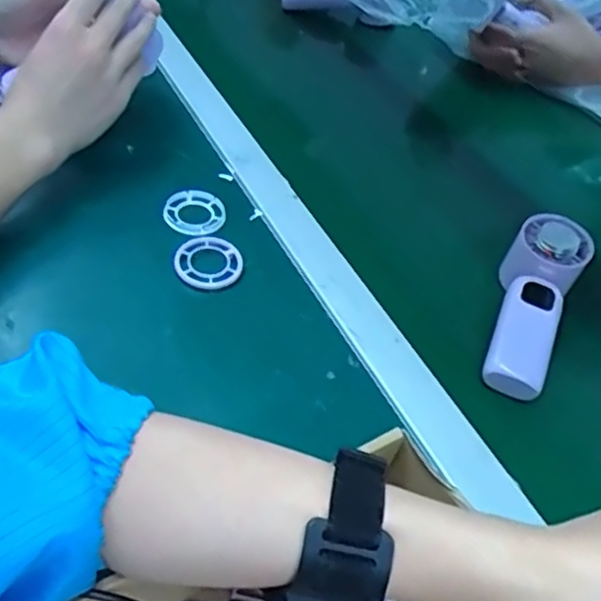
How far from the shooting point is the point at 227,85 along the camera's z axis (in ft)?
4.09

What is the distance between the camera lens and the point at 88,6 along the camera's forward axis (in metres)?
0.53

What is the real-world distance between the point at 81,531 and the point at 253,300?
0.29 meters

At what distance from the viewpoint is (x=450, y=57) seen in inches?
36.87

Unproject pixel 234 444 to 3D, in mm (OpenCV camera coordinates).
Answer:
(-29, 62, 294)

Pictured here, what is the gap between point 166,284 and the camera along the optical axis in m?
0.53

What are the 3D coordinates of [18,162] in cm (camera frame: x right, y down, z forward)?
(-20.9, -10.3, 48.0)

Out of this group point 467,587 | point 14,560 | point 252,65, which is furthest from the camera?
point 252,65

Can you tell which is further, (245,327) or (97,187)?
(97,187)

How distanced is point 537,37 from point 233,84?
24.48 inches

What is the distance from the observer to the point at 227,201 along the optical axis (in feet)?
1.96

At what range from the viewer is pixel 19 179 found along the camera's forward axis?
49.1 cm

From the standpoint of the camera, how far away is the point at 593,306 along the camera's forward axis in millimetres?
1220

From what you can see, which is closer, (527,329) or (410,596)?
(410,596)

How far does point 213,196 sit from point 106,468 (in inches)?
14.31

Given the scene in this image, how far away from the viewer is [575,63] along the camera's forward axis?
31.32 inches

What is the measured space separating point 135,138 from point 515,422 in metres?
0.94

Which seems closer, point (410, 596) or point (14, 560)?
point (14, 560)

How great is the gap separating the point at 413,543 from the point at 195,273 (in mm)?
308

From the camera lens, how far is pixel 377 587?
271 mm

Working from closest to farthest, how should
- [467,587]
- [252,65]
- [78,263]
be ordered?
[467,587] → [78,263] → [252,65]

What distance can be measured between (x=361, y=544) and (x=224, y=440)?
70mm

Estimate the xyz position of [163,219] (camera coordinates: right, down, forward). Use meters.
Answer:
(-0.118, -0.070, 0.570)
